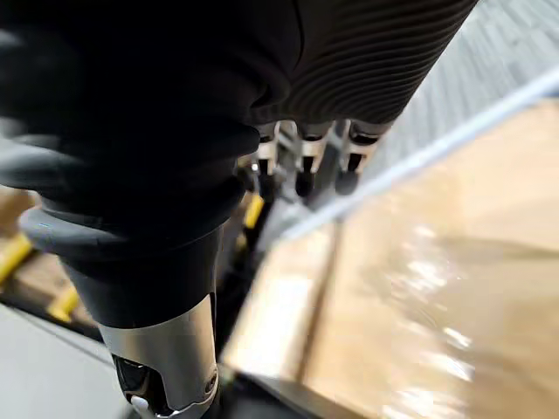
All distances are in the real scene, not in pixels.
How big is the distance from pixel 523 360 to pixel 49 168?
164mm

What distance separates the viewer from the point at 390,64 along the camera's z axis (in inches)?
2.62

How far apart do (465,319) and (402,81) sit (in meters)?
0.119

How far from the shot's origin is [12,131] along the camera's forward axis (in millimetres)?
47

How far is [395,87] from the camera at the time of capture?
75mm

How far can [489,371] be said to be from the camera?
0.358 ft

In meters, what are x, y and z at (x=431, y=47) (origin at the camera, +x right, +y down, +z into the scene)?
(0.038, -0.042, 0.063)

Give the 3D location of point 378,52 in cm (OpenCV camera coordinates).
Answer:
(2.6, -4.1, 6.3)

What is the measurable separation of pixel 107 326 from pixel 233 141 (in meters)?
0.060

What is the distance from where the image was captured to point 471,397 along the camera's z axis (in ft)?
0.356

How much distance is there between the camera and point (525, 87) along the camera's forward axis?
2.510 feet

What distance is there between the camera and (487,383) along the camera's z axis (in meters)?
0.107

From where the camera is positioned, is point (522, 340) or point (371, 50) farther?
point (522, 340)

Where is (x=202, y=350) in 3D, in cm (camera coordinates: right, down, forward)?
(-2.4, 4.5, 9.2)

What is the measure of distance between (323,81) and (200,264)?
0.201ft

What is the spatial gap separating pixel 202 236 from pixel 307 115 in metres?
0.053

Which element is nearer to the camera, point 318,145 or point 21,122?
point 21,122

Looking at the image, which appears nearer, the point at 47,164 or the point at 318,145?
the point at 47,164

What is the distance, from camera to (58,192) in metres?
0.053

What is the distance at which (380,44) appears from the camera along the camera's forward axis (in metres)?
0.061
